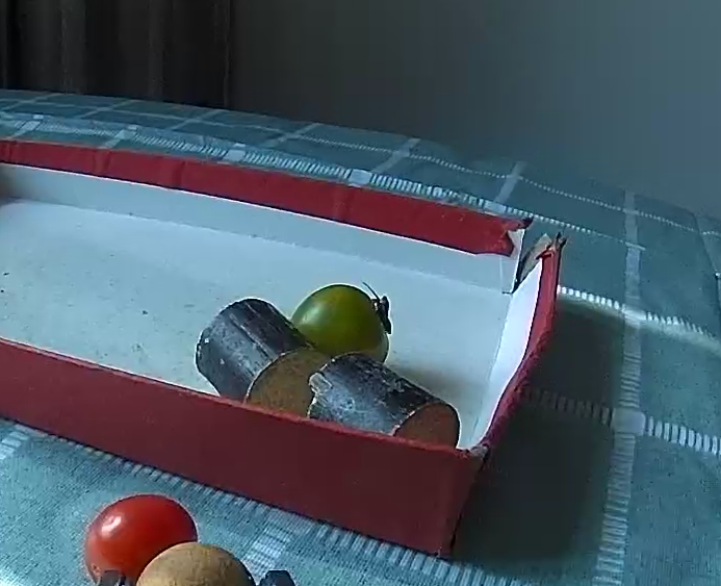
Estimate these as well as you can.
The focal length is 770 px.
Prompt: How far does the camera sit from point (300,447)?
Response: In this image, the depth of point (300,447) is roughly 0.201 m.

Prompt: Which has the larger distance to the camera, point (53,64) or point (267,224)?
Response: When point (53,64) and point (267,224) are compared by camera distance, the farther is point (53,64).

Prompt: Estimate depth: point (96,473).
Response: The range from the camera to point (96,473) is 0.219 m.

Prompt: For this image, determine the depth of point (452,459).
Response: Point (452,459) lies at roughly 0.192 m from the camera.

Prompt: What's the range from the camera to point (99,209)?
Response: Relative to the camera, point (99,209) sits at a depth of 0.408 m.

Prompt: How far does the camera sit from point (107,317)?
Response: Point (107,317) lies at roughly 0.304 m from the camera.

